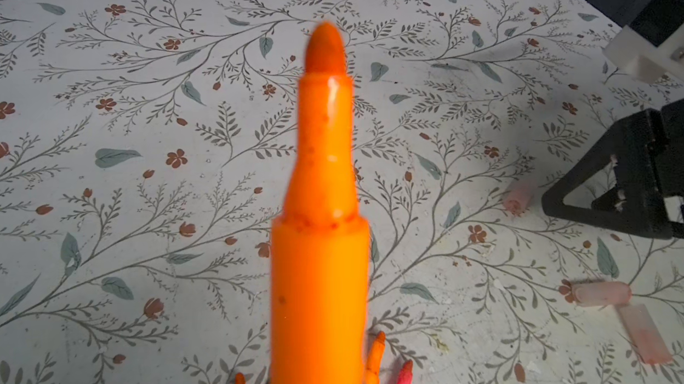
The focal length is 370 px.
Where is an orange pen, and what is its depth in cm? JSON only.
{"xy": [320, 197], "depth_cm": 5.2}
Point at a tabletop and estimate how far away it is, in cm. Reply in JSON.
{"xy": [13, 197], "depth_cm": 25.5}
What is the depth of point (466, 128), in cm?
35.5
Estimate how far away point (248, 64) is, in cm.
36.1
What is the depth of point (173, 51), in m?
0.356
